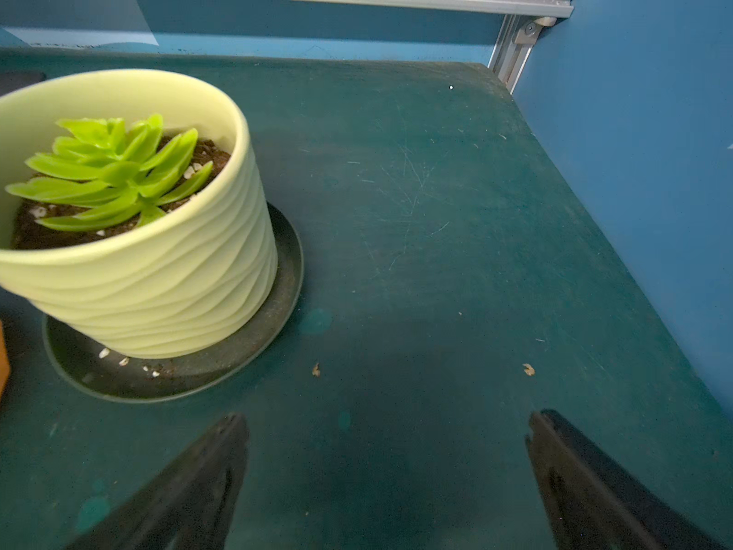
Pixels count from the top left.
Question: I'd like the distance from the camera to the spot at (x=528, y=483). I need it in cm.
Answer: 16.4 cm or so.

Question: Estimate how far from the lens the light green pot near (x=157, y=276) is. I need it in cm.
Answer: It's about 12.1 cm away.

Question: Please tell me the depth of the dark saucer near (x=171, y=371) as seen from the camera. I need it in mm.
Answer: Approximately 171 mm.

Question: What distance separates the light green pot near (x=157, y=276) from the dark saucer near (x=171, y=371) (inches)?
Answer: 2.9 in

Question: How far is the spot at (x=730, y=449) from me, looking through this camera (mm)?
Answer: 177 mm, roughly.

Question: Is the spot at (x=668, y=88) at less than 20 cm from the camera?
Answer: nope

